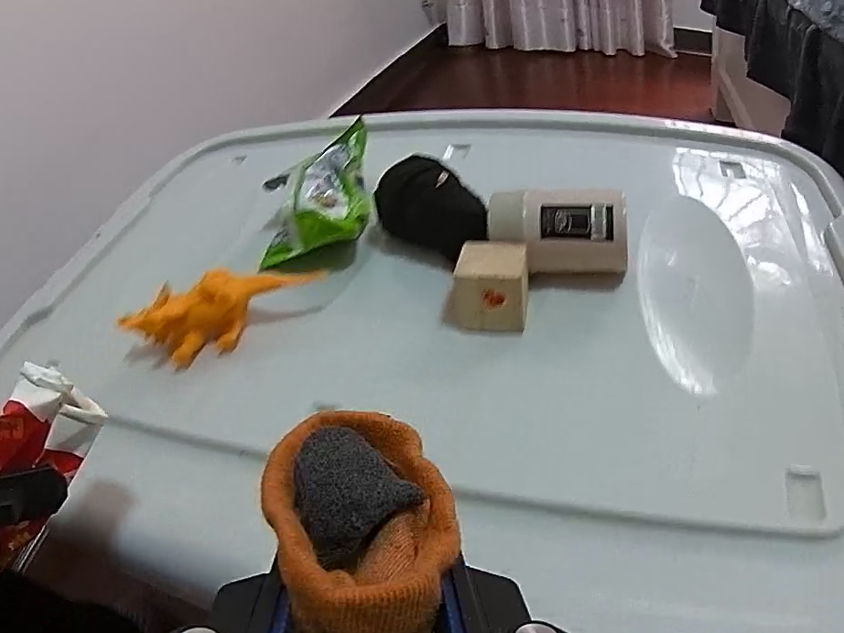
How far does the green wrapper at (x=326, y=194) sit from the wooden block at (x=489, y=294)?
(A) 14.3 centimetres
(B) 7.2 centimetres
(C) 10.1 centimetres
A
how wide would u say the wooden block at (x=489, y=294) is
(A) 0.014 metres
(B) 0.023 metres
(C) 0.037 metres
C
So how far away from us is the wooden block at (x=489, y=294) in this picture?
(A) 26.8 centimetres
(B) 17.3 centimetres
A
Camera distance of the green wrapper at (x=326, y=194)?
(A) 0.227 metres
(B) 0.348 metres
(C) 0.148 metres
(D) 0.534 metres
B
